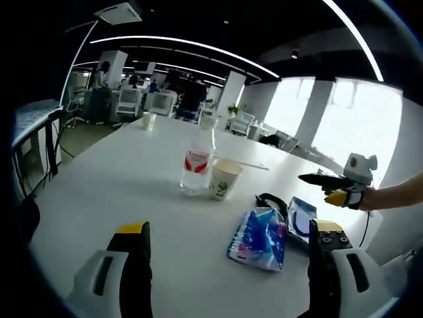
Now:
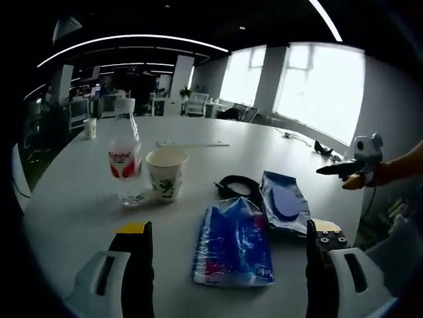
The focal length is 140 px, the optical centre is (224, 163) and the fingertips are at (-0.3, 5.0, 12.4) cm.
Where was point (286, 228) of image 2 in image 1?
[300, 238]
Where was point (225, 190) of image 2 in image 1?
[262, 202]
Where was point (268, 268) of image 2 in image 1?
[280, 261]
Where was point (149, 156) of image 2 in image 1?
[215, 162]
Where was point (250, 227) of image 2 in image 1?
[275, 232]
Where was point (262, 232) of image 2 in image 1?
[282, 237]
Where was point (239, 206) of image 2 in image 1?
[271, 214]
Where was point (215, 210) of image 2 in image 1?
[253, 213]
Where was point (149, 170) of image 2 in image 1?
[212, 172]
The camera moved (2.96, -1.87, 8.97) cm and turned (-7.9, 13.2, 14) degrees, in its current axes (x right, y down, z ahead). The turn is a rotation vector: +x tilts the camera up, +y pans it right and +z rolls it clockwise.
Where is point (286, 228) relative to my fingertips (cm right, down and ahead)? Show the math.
In image 1: (300, 238)
Lens distortion: too large to triangulate
Estimated depth ≈ 19.1 cm
Right of the camera ≈ 10.0 cm
Down from the camera ≈ 10.4 cm
Offset = (right, down, depth) - fingertips = (10.0, 10.4, 19.1) - (-0.3, 5.0, 12.4) = (10.3, 5.4, 6.7) cm
Between the fingers? no
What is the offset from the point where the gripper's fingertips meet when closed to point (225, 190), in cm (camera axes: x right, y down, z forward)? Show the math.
In image 1: (262, 202)
Lens distortion: too large to triangulate
Estimated depth ≈ 28.5 cm
Right of the camera = (x - centre x) × depth / focal length = (225 - 224) × 28.5 / 140 = 0.2 cm
Down from the camera = (y - centre y) × depth / focal length = (190 - 163) × 28.5 / 140 = 5.5 cm
Offset = (right, down, depth) - fingertips = (0.2, 5.5, 28.5) - (-0.3, 5.0, 12.4) = (0.5, 0.5, 16.1) cm
Between the fingers? no
